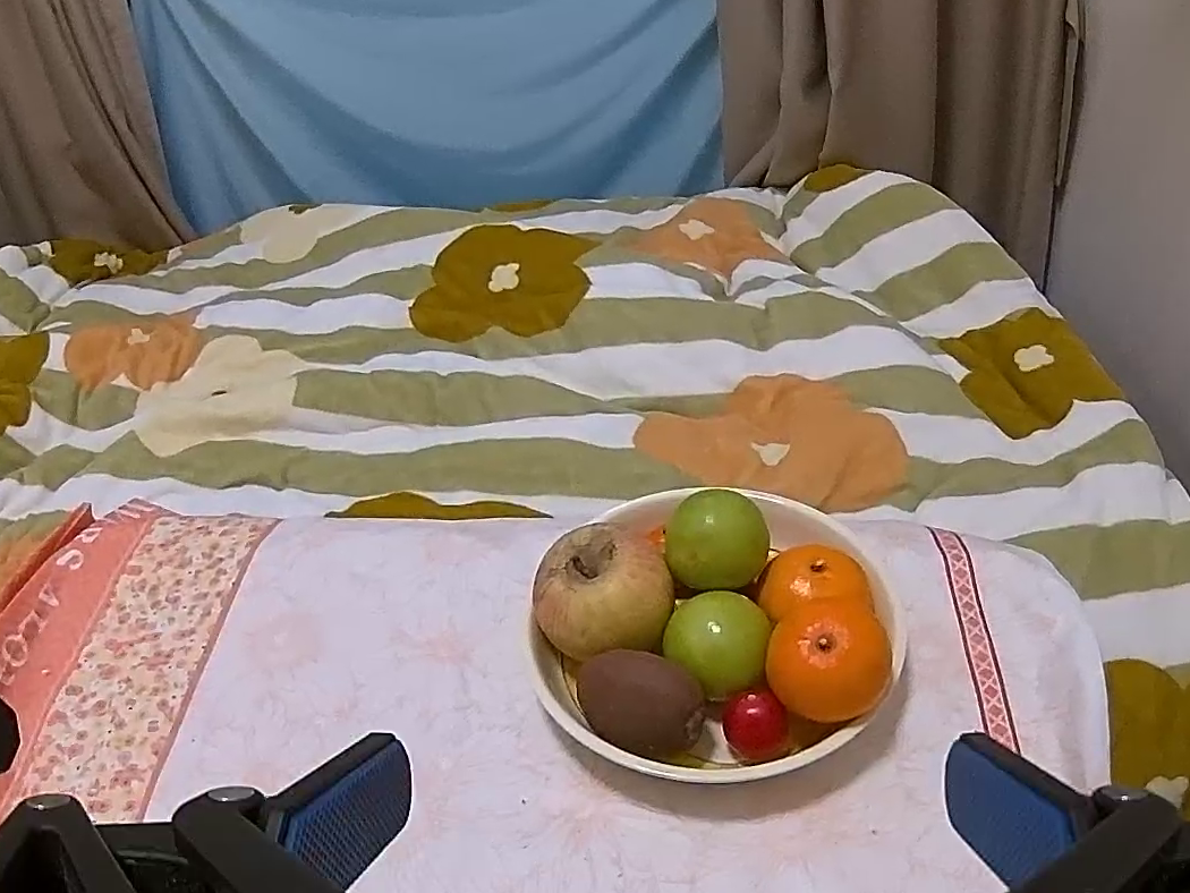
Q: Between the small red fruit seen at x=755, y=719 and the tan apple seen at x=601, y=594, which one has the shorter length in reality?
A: The small red fruit.
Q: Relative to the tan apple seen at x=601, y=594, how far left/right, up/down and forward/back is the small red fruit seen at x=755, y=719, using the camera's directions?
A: 75 mm right, 59 mm down, 18 mm back.
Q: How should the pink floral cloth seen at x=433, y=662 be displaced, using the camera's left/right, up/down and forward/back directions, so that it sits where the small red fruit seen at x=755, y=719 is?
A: 176 mm right, 16 mm down, 70 mm back.
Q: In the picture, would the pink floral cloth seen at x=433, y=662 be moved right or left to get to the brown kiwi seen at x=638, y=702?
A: Right.
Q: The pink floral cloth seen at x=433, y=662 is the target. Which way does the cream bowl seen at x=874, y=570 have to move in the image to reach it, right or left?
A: Left.
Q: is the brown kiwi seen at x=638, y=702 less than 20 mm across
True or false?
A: False.
